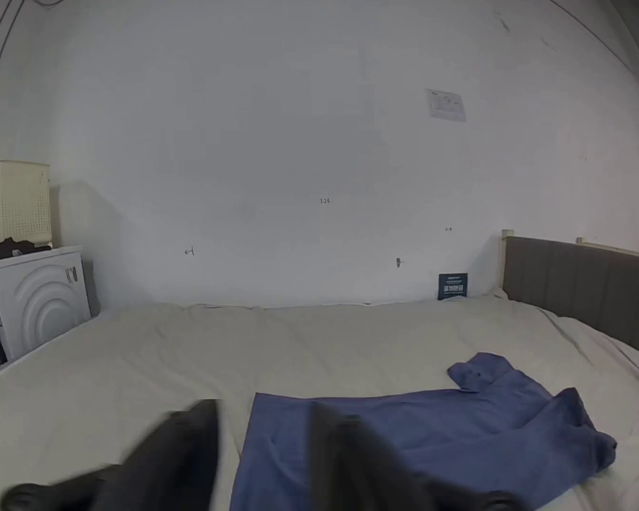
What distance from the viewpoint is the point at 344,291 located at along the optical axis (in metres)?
1.237

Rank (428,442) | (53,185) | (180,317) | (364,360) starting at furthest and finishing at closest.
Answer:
(53,185) > (180,317) > (364,360) > (428,442)

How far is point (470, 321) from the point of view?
885mm

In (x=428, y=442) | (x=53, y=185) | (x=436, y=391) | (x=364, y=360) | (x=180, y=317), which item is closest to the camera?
(x=428, y=442)

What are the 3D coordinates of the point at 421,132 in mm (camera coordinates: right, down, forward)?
(508, -596, 1198)

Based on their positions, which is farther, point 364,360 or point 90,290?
point 90,290

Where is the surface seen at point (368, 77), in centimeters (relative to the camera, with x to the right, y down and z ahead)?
(27.5, -86.6, 115.3)

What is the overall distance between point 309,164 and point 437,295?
2.849 ft

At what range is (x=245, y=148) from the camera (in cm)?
114.6

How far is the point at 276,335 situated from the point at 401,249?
72.5 cm

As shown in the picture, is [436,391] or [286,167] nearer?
[436,391]

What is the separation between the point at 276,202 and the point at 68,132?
4.506 ft

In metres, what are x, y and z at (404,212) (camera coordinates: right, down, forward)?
(0.394, -0.201, 1.229)

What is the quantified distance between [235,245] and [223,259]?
0.086 meters

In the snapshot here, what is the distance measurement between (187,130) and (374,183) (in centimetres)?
90.3

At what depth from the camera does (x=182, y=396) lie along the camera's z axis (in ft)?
1.464

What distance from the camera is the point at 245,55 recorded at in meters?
1.093

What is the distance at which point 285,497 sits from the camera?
0.253 m

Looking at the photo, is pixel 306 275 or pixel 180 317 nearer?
pixel 180 317

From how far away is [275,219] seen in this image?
1.186m

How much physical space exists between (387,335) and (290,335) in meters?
0.306

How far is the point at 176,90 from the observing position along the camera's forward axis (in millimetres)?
1080

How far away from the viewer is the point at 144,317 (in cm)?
90.4
